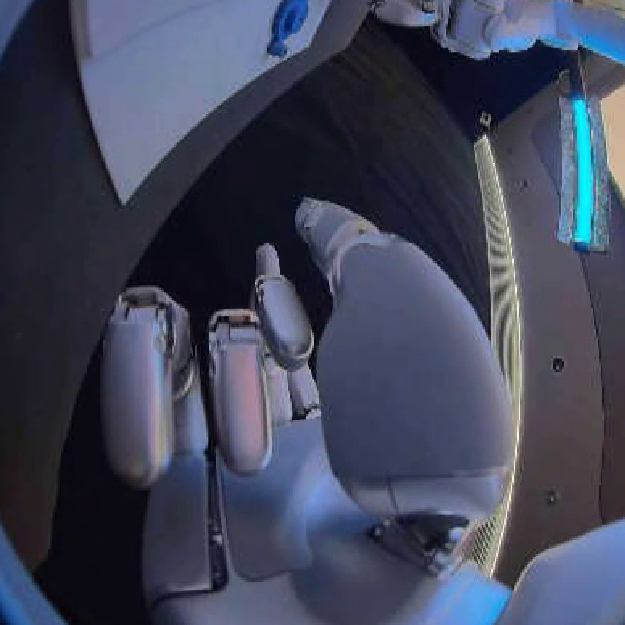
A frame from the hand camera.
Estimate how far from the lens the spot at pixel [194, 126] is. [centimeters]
17.8 cm.

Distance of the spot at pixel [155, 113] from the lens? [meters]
0.115 m.

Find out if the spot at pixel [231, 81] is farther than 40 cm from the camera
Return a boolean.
False

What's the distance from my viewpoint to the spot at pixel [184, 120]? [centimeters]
15.7 cm.

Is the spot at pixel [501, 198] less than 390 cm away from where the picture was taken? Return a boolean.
True

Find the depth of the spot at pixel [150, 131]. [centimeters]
12.3 cm.

